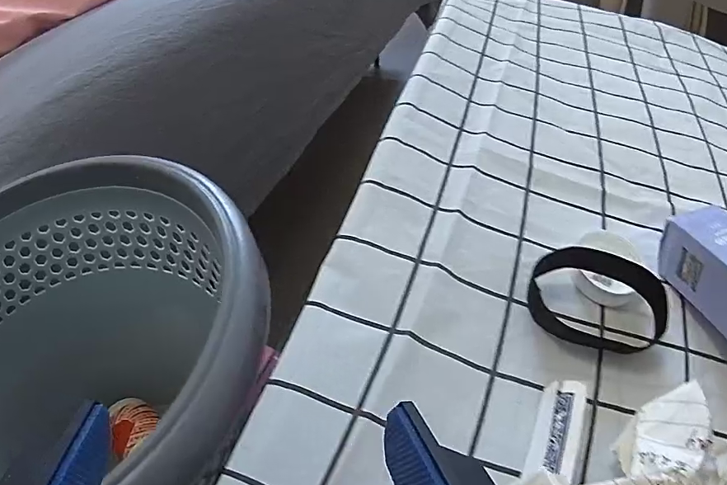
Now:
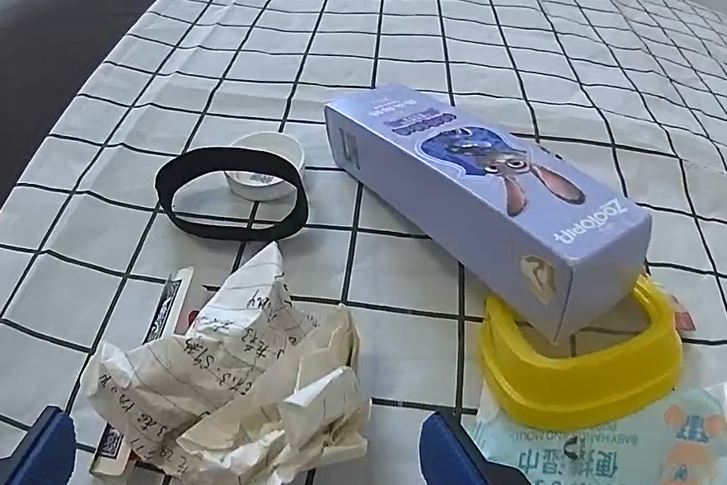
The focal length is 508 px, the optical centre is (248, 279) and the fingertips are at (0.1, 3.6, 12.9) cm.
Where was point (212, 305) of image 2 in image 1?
[642, 437]
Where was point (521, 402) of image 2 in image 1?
out of view
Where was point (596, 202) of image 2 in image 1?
out of view
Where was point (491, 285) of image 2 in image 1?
out of view
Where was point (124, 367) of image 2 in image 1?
out of view
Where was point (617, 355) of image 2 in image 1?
out of view
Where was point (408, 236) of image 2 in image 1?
[724, 362]
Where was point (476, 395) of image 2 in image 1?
out of view
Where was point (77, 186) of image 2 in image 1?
[422, 255]
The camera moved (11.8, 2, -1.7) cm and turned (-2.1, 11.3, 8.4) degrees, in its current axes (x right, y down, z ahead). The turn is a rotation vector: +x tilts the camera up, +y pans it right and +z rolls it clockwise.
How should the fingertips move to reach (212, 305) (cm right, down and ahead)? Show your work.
Same point in image 1: (642, 437)
Lens distortion: too large to triangulate
Depth ≈ 15.8 cm
Right of the camera = (x - centre x) * depth / focal length = (212 - 248) * 15.8 / 508 = -1.1 cm
Down from the camera = (y - centre y) * depth / focal length = (305 - 279) * 15.8 / 508 = 0.8 cm
From the fingertips = (right, down, depth) - fingertips = (-1.1, 0.8, 15.8) - (0.1, 3.6, 12.9) = (-1.2, -2.8, 2.9) cm
Between the fingers? no
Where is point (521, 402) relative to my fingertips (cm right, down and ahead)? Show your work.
Same point in image 1: out of view, so can't triangulate
Depth ≈ 12.9 cm
Right of the camera ≈ 7.9 cm
Down from the camera ≈ 3.6 cm
From the fingertips = (right, down, depth) - fingertips = (7.9, 3.6, 12.9) - (0.1, 3.6, 12.9) = (7.8, 0.0, 0.0) cm
Between the fingers? no
